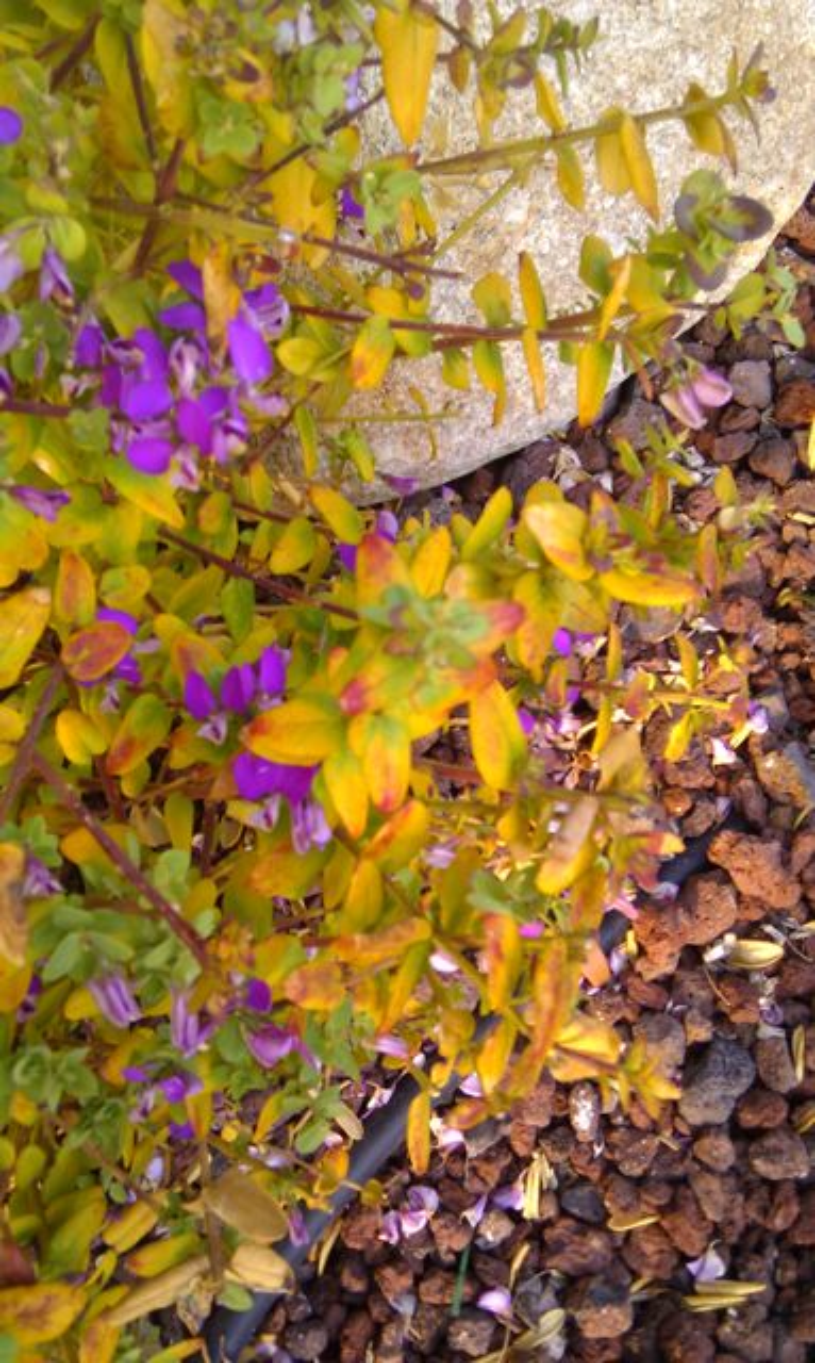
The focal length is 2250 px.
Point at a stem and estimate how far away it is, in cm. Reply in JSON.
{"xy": [558, 139], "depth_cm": 51.3}
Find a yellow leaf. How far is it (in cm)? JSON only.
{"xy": [496, 737], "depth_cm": 47.5}
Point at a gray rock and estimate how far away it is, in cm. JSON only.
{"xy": [716, 1082], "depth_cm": 73.5}
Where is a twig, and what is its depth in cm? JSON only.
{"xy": [122, 861], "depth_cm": 49.6}
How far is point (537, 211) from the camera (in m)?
0.706
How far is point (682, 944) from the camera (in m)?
0.750
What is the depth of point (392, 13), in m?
0.483
